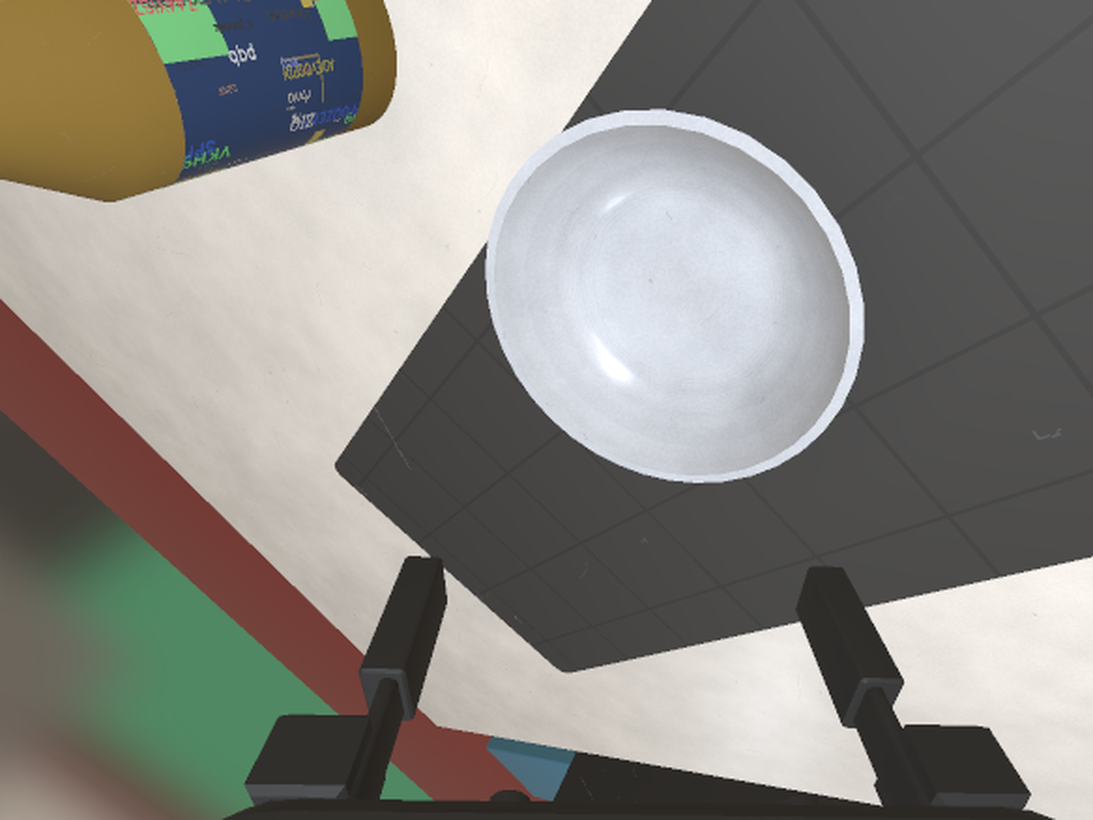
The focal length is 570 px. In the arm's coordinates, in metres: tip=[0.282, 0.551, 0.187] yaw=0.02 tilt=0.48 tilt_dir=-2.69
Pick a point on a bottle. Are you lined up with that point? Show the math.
Bottle: at (180, 87)
Where the gripper would land: (738, 364)
Offset right in the picture ≈ -0.123 m
Offset up in the picture ≈ 0.071 m
Picture right, in the arm's axes = (cos(yaw), sin(yaw)) = (cos(0.02), sin(0.02)) = (1.000, 0.020)
Picture up, in the arm's axes = (-sin(yaw), cos(yaw)) = (-0.020, 1.000)
Move = offset right · picture right + offset up · picture up = -0.123 · (1.000, 0.020) + 0.071 · (-0.020, 1.000) = (-0.124, 0.069) m
Goal = tip + move = (0.282, 0.551) + (-0.124, 0.069) = (0.158, 0.620) m
Length of the move = √((-0.124)² + 0.069²) = 0.142 m
Lined up (within 0.02 m)? 0.142 ≥ 0.02, so no
